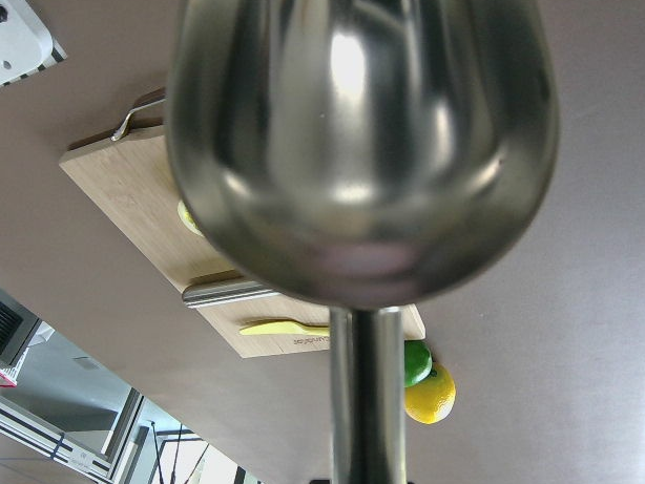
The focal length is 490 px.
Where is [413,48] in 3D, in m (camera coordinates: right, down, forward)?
(0.017, -0.036, 0.090)

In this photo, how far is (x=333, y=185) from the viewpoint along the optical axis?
9.3 centimetres

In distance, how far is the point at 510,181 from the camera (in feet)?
0.340

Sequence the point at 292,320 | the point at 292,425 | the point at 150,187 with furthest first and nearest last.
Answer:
the point at 292,425 → the point at 292,320 → the point at 150,187

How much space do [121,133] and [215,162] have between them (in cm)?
32.5

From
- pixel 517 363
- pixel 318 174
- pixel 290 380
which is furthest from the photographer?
pixel 290 380

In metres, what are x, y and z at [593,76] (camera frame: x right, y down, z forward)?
(0.178, -0.109, 0.320)

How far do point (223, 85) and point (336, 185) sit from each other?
0.032m

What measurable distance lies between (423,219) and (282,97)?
0.036m

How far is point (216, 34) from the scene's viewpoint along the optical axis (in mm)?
101

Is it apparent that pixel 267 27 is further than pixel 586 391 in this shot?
No

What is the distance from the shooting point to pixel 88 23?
13.28 inches

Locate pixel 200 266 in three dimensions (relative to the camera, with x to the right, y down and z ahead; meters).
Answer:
(-0.124, 0.025, 0.493)

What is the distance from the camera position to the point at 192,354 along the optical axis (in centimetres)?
66.2

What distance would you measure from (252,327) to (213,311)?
47 mm

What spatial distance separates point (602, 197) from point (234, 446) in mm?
766

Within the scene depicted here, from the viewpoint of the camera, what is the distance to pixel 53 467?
127.6cm

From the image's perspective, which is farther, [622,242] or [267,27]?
[622,242]

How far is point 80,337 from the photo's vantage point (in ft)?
2.171

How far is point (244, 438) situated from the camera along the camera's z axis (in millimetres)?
865

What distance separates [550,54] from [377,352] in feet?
0.925

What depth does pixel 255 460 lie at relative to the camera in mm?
947

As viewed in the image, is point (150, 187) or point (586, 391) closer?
point (150, 187)
